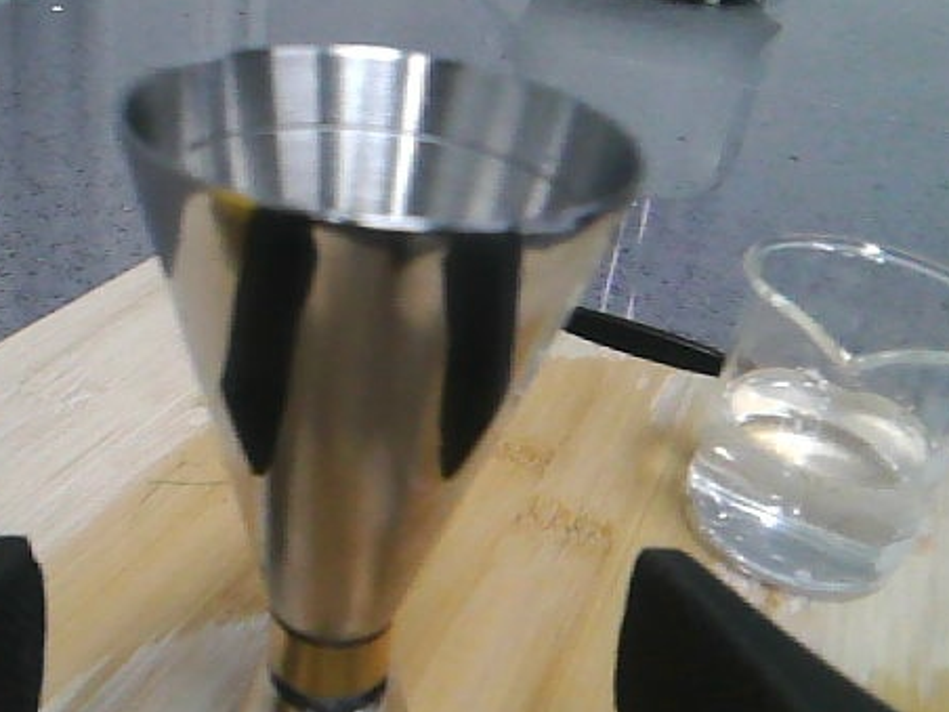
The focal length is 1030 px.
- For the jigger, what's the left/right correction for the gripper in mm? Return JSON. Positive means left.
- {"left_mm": -3}
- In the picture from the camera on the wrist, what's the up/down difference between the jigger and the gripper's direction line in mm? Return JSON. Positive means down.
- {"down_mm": -52}
